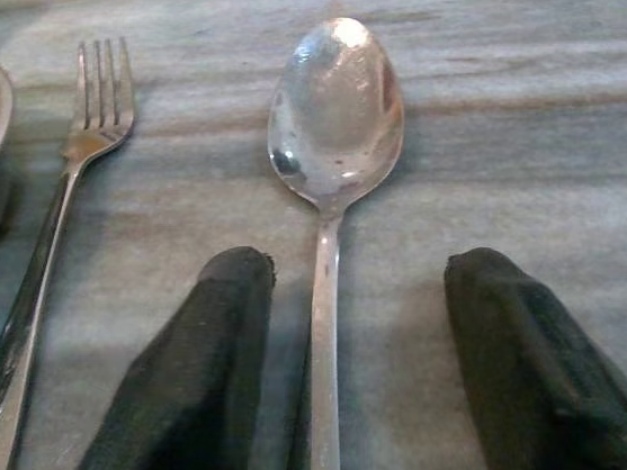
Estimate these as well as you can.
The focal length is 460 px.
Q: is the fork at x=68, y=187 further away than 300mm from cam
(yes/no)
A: no
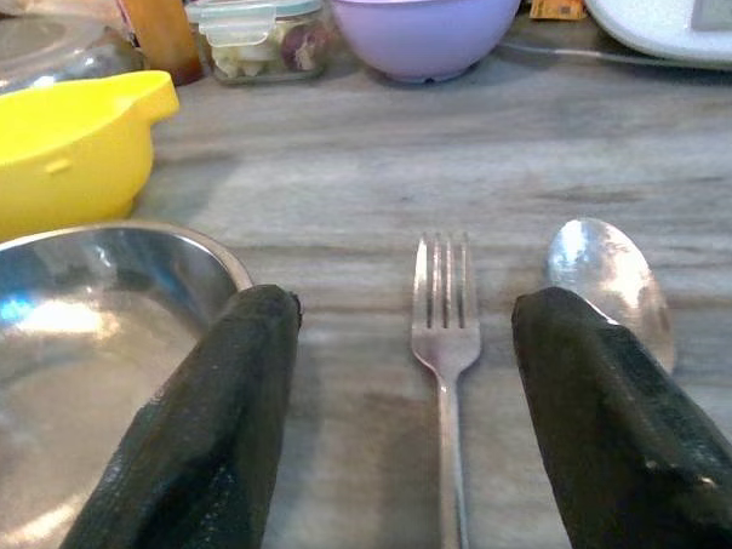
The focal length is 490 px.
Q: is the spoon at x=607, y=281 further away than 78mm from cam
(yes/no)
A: yes
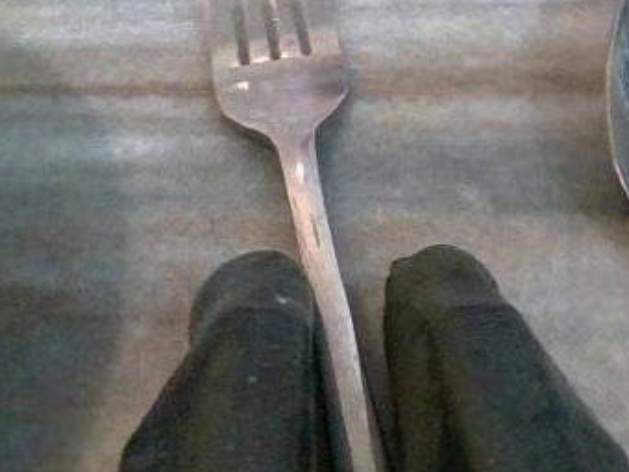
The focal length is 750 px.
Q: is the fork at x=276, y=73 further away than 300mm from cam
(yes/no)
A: no
